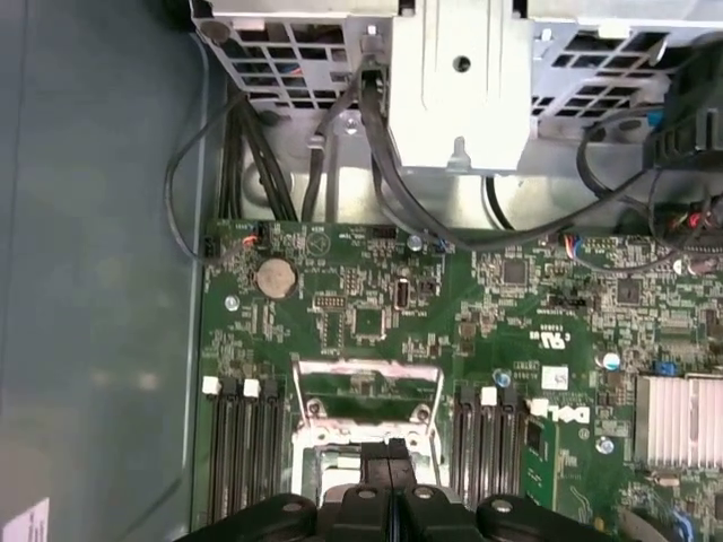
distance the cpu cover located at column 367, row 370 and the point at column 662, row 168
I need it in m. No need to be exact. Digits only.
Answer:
0.16
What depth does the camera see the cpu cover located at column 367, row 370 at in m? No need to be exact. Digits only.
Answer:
0.23
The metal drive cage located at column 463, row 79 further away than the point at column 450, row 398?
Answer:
No
